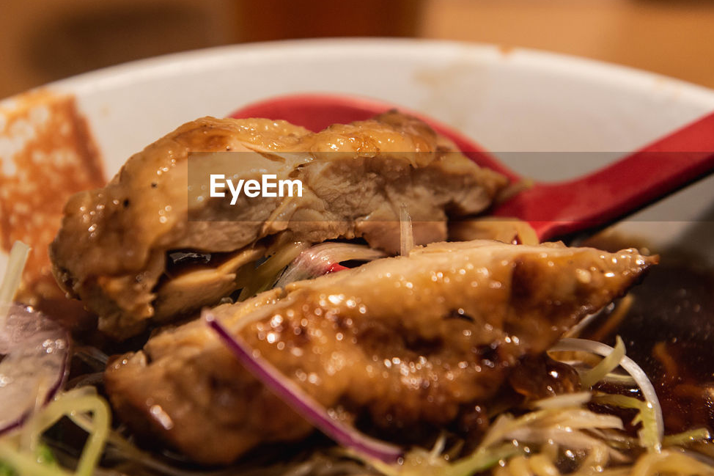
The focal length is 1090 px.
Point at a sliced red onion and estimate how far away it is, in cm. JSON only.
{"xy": [301, 399], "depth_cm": 14.9}
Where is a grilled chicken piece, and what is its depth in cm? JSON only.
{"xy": [368, 345], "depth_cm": 15.9}
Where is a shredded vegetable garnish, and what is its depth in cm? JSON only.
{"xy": [639, 379], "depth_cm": 18.3}
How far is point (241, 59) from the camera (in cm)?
23.8
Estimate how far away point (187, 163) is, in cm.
16.6
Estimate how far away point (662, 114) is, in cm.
22.6
